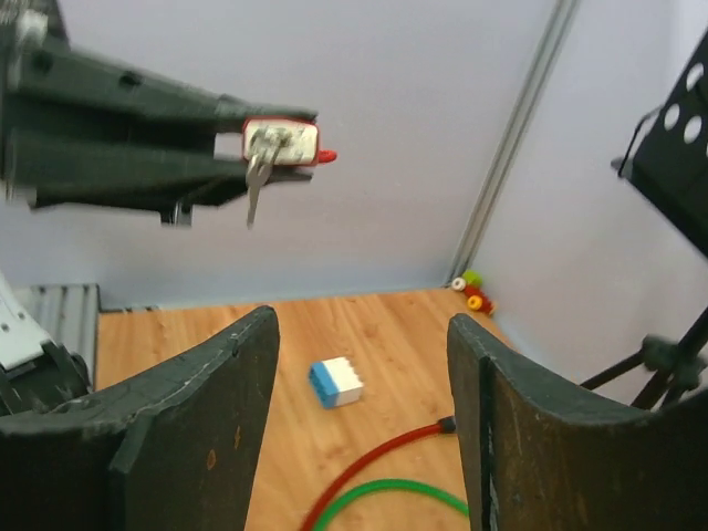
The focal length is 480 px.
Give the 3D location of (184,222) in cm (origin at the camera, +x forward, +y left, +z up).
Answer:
(27.3, 9.5, 2.4)

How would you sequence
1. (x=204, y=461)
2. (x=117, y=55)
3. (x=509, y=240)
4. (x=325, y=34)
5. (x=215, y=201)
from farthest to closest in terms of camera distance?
1. (x=509, y=240)
2. (x=325, y=34)
3. (x=117, y=55)
4. (x=215, y=201)
5. (x=204, y=461)

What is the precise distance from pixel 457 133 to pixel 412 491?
0.614 metres

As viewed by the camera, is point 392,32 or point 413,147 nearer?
point 392,32

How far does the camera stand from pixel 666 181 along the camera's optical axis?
1.540 ft

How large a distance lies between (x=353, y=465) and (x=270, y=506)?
116 mm

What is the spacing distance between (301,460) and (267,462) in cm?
4.4

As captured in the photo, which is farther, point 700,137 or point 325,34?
point 325,34

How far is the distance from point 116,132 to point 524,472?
0.760 ft

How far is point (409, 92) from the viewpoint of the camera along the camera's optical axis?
79.7 centimetres

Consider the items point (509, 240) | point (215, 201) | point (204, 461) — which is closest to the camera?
point (204, 461)

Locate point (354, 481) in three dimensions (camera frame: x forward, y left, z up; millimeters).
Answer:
(609, -2, -277)

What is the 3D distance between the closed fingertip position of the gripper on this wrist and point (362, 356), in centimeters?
66.5

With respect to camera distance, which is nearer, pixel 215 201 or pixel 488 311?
pixel 215 201

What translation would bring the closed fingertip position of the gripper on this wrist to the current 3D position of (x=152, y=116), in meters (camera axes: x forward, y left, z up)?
(0.065, 0.092, 0.083)

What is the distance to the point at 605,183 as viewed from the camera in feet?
2.446

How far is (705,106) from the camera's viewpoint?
0.448 meters

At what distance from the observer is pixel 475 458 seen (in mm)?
104

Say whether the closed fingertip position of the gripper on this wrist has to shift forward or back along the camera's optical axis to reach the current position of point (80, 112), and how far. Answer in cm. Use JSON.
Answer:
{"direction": "forward", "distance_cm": 6.7}

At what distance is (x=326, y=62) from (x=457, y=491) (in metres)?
0.644

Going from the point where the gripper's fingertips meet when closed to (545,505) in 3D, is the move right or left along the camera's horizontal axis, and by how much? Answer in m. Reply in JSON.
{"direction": "right", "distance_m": 0.024}

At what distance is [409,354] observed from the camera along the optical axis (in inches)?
32.77

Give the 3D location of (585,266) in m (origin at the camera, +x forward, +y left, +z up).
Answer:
(0.785, -0.395, -0.001)

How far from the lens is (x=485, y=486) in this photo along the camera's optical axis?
0.309 feet

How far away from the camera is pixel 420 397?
75.1 cm

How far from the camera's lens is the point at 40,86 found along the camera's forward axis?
196 mm

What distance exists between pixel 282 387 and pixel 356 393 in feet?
0.362
